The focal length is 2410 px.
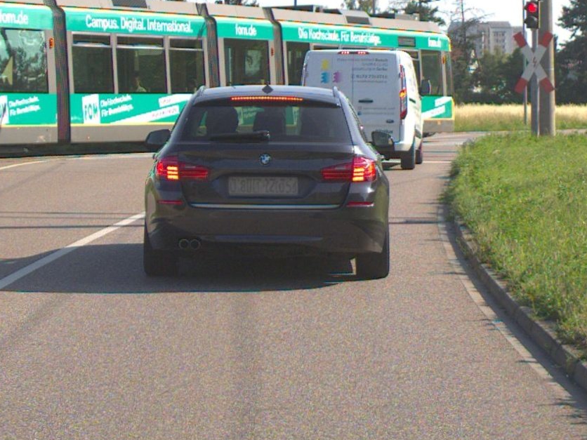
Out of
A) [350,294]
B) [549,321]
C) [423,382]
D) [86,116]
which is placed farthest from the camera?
[86,116]

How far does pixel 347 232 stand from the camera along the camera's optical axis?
1722cm

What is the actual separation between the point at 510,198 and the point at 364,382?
13.1 meters

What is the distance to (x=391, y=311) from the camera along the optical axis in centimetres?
1600

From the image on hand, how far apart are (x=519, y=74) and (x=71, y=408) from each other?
38.1 metres

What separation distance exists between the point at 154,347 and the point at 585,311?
2.55 m

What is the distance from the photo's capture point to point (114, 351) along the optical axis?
13.4m

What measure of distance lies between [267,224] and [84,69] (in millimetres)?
31158

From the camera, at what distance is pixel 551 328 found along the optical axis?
47.5 ft

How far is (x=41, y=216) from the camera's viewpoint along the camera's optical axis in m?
25.3

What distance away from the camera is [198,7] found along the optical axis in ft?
173

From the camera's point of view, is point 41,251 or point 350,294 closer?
point 350,294

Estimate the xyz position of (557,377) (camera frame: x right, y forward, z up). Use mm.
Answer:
(1363, 12502, -809)

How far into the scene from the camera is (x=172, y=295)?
16.8m

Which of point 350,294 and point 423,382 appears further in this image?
point 350,294

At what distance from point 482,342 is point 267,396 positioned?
8.85ft

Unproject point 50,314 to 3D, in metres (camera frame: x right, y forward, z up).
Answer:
(-1.55, 15.36, -0.60)

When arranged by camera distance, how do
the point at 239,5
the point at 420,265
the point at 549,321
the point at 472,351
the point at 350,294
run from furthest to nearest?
the point at 239,5
the point at 420,265
the point at 350,294
the point at 549,321
the point at 472,351

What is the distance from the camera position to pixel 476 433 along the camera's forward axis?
1046cm

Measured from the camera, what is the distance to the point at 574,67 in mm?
51695

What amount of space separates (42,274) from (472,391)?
7046 mm

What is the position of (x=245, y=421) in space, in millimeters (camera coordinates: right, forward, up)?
(-213, 10719, -888)

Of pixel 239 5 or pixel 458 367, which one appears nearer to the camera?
pixel 458 367
